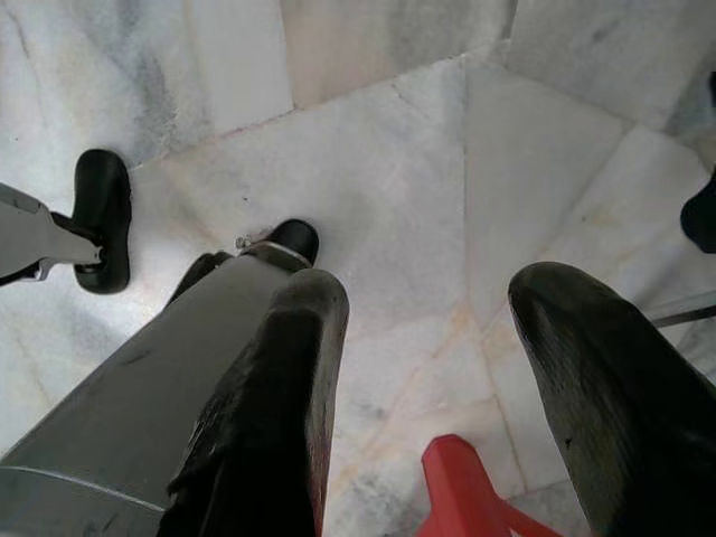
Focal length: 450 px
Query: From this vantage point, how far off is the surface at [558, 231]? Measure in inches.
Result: About 24.9 inches from the camera.
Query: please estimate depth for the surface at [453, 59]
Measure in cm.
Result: The depth is 58.4 centimeters.
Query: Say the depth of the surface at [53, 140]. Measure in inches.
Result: 23.8 inches from the camera.
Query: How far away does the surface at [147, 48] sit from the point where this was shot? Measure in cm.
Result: The camera is 57.6 centimeters from the surface at [147, 48].
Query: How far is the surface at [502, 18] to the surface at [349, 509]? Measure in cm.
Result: They're about 74.4 centimeters apart.
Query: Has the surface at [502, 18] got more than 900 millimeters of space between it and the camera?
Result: No.
